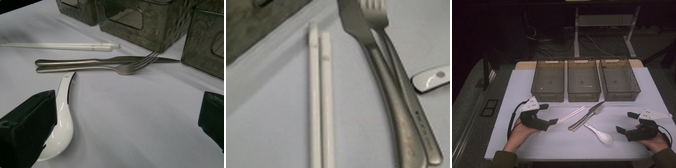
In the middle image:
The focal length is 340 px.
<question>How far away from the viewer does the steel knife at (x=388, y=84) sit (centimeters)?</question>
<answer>24.3 cm.</answer>
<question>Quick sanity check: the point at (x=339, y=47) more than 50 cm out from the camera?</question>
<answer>No.</answer>
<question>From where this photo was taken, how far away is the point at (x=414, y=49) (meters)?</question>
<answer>0.286 m.</answer>
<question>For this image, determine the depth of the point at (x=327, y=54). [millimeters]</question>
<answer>259 mm.</answer>
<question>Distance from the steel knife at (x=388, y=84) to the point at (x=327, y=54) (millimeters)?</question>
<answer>51 mm.</answer>
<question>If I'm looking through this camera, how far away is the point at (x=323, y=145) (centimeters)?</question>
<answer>20.4 cm.</answer>
